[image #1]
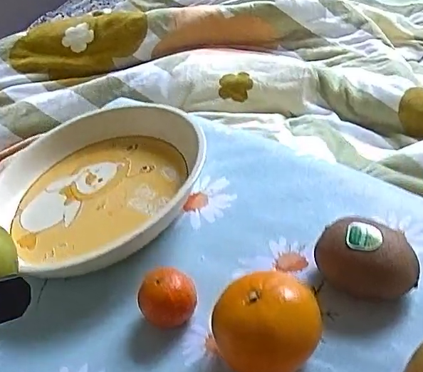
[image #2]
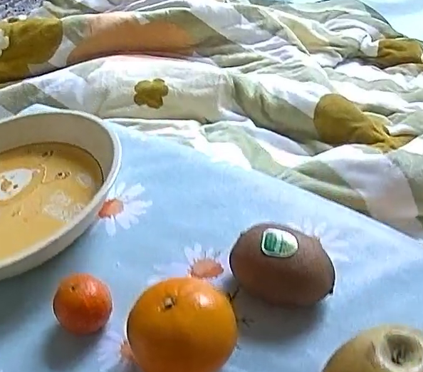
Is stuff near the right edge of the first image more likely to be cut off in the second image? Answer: no
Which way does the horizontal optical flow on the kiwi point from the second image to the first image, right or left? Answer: right
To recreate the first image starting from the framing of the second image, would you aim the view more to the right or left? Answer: left
